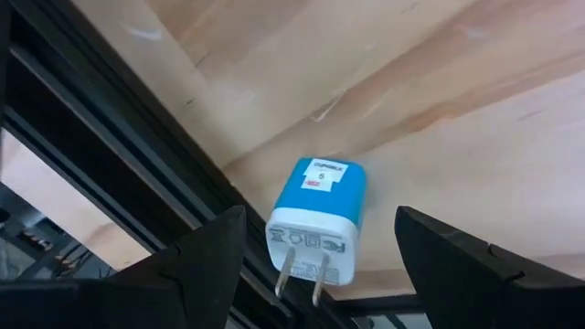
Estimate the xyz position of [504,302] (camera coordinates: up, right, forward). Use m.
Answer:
(-0.027, 0.042, 0.058)

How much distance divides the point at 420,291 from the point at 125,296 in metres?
0.08

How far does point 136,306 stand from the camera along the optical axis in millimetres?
44

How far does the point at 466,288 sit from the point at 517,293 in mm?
15

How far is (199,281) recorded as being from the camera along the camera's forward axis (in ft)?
0.22

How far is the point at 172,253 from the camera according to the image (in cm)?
6.8

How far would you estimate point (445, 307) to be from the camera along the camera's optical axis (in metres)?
0.08

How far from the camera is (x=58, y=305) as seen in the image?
0.04 meters

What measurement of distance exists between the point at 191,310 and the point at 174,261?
1.1cm

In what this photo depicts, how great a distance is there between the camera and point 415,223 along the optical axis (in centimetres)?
9.1

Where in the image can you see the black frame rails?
[137,174]

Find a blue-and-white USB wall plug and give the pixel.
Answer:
(319, 215)

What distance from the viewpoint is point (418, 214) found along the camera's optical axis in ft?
0.32

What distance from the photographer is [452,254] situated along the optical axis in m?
0.07

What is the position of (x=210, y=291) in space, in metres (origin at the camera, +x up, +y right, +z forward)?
(-0.031, -0.021, 0.073)
